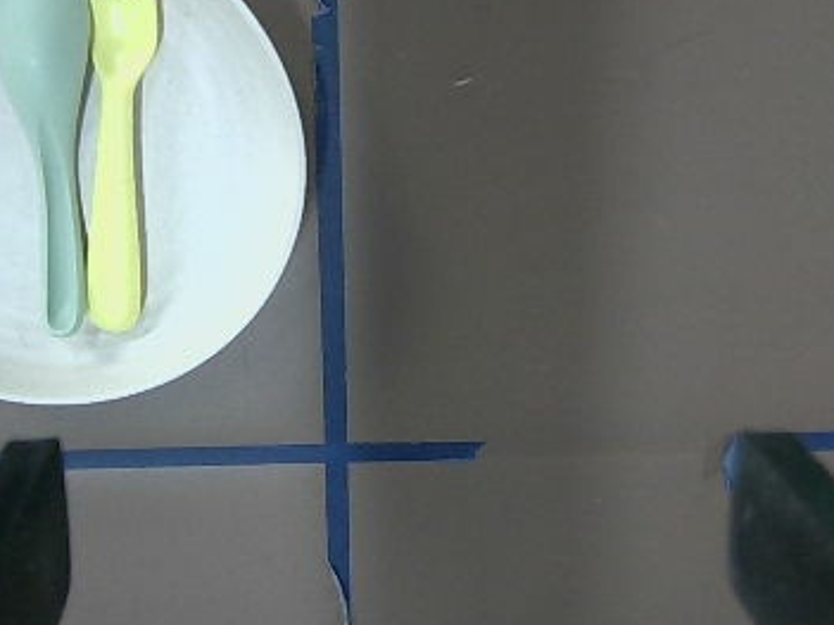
Determine the left-right offset of the pale-yellow fork from the fingertips. Tell me briefly. Around 3.6 inches to the left.
Please tell me the depth of the pale-yellow fork as seen from the camera. Answer in a sentence. It's 16.3 inches away.
